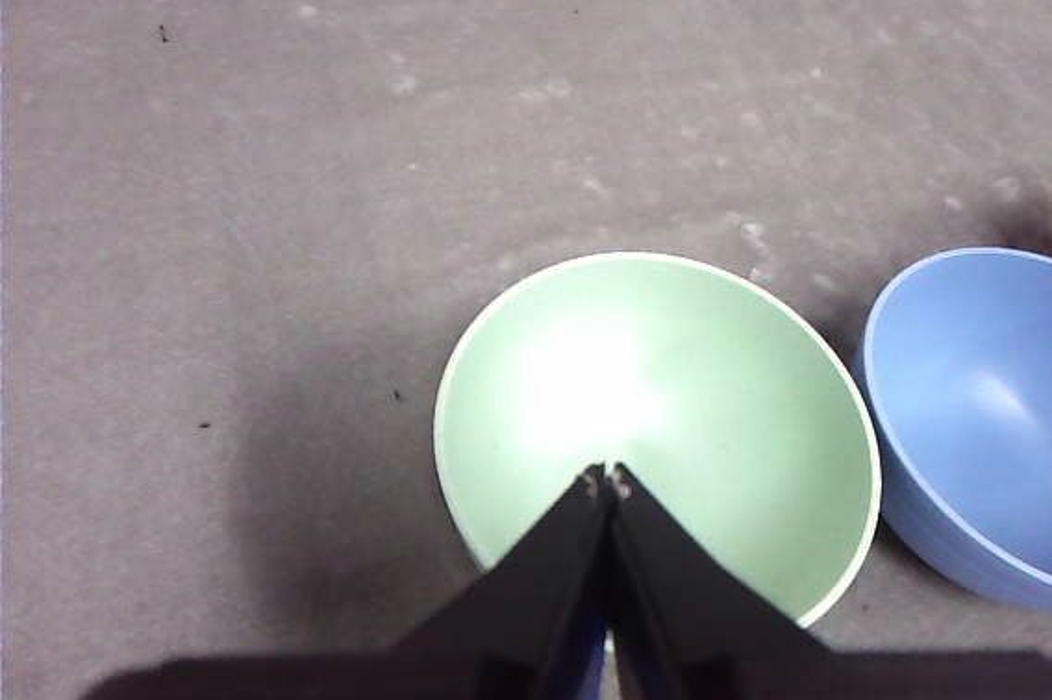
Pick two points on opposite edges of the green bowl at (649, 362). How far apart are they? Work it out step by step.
Physical size: about 15.0 cm
Opposite edges: (441, 385), (878, 466)
Apparent size = sqrt((878 - 441)^2 + (466 - 385)^2) = 444 px
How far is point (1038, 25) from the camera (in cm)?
61.8
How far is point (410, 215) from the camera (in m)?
0.416
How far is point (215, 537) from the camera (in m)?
0.309
